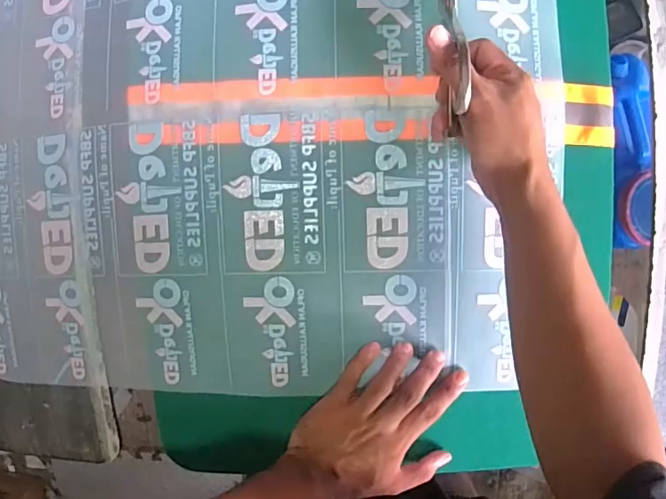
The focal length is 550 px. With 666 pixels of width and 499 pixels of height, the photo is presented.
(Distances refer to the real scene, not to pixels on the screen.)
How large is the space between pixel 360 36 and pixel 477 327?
0.835 ft

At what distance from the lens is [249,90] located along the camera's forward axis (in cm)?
41.9

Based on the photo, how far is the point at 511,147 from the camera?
1.081 feet

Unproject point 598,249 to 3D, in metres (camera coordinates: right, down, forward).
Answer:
(0.223, -0.001, 0.424)

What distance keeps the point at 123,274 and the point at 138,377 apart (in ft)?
0.309

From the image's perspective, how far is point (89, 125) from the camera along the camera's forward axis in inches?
17.07

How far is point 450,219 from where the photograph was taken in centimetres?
42.7

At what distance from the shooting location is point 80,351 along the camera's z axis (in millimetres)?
463

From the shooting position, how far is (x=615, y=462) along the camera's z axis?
0.284m

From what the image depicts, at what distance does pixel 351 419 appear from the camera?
1.389 feet

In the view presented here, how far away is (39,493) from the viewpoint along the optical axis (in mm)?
1370

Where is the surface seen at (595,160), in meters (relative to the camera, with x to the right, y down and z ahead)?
(0.218, -0.076, 0.417)

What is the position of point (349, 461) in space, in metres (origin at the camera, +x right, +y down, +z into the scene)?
(0.012, 0.170, 0.418)

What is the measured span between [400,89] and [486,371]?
24.3cm

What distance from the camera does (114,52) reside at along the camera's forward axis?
424 mm

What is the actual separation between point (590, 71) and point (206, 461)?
0.495 m
